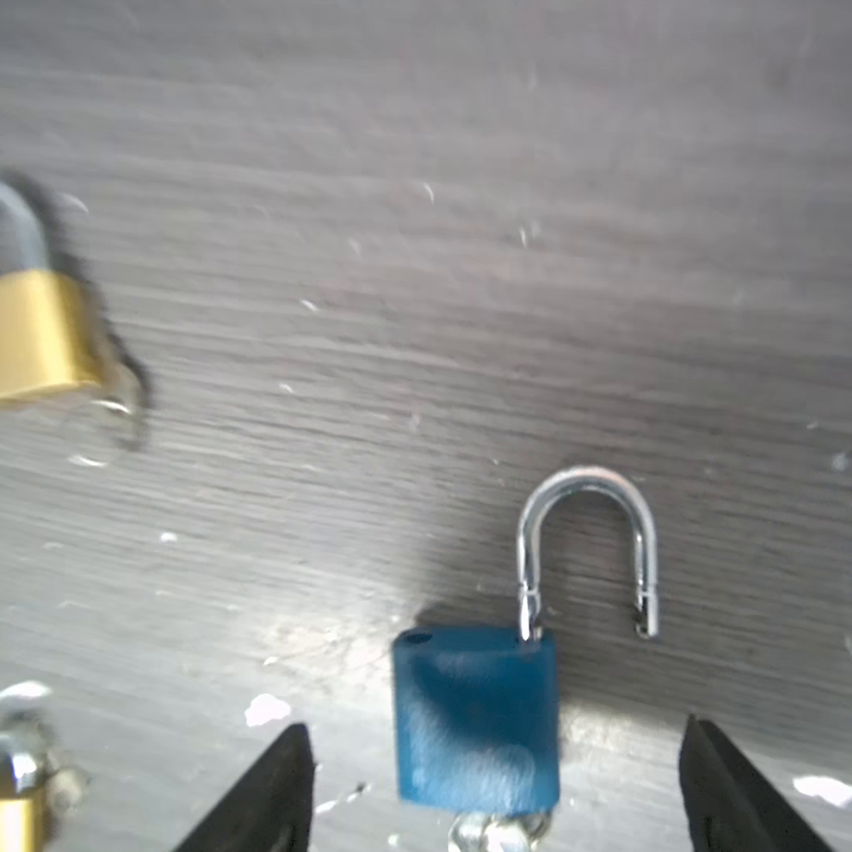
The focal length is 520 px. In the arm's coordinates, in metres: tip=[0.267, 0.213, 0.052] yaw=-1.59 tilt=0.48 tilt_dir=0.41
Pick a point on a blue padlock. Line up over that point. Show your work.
Blue padlock: pixel (474, 723)
Where the gripper would land: (514, 696)
Offset right in the picture ~ -0.009 m
Offset up in the picture ~ -0.006 m
Picture right, in the arm's axes = (cos(yaw), sin(yaw)) = (cos(-1.59), sin(-1.59)) = (-0.019, -1.000)
Picture up, in the arm's axes = (-sin(yaw), cos(yaw)) = (1.000, -0.019)
Move = offset right * picture right + offset up * picture up = -0.009 * (-0.019, -1.000) + (-0.006) * (1.000, -0.019) = (-0.006, 0.009) m
Target = tip + move = (0.267, 0.213) + (-0.006, 0.009) = (0.261, 0.222) m
Distance to move = sqrt((-0.006)**2 + 0.009**2) = 0.011 m
Lined up already (within 0.02 m)? 0.011 < 0.02, so yes
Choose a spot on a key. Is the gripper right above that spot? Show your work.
Key: pixel (493, 846)
Where the gripper would land: (514, 696)
Offset right in the picture ~ -0.008 m
Offset up in the picture ~ -0.044 m
Picture right, in the arm's axes = (cos(yaw), sin(yaw)) = (cos(-1.59), sin(-1.59)) = (-0.019, -1.000)
Picture up, in the arm's axes = (-sin(yaw), cos(yaw)) = (1.000, -0.019)
Move = offset right * picture right + offset up * picture up = -0.008 * (-0.019, -1.000) + (-0.044) * (1.000, -0.019) = (-0.044, 0.009) m
Target = tip + move = (0.267, 0.213) + (-0.044, 0.009) = (0.223, 0.222) m
Distance to move = sqrt((-0.044)**2 + 0.009**2) = 0.045 m
Lined up (within 0.02 m)? 0.045 >= 0.02, so no
